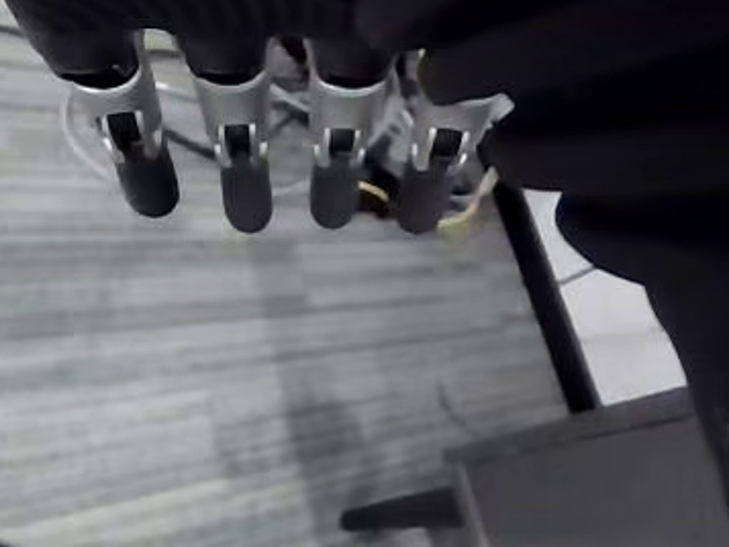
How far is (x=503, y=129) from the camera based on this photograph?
0.271 feet

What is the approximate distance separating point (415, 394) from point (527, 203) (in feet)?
1.338

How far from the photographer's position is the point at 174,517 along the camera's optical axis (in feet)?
1.944

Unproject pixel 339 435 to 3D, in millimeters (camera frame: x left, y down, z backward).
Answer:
(30, 196, -734)

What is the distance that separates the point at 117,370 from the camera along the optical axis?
2.031ft

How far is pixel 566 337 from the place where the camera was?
987 millimetres

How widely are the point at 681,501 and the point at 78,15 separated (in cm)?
43.7

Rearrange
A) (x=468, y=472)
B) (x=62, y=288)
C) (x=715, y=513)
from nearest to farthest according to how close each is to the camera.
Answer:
(x=715, y=513) < (x=468, y=472) < (x=62, y=288)

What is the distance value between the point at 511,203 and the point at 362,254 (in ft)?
1.089

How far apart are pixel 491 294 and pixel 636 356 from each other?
0.695 feet

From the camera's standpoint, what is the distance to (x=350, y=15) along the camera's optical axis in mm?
94

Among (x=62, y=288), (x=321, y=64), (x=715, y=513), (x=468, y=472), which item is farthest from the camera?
(x=62, y=288)

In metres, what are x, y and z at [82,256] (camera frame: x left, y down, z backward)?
(0.307, -0.019, -0.647)

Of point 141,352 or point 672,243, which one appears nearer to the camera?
point 672,243

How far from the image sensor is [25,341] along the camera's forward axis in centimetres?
58.1

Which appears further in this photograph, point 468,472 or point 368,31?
point 468,472

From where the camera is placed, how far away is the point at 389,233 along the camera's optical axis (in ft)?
2.992

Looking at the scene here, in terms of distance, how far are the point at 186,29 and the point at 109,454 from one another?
22.77 inches

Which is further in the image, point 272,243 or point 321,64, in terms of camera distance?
point 272,243

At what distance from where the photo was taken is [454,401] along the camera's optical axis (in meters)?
0.850

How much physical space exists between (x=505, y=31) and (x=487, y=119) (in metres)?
0.095

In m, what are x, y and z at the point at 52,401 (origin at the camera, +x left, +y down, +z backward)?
(0.309, 0.126, -0.573)

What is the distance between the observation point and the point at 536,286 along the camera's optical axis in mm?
1035
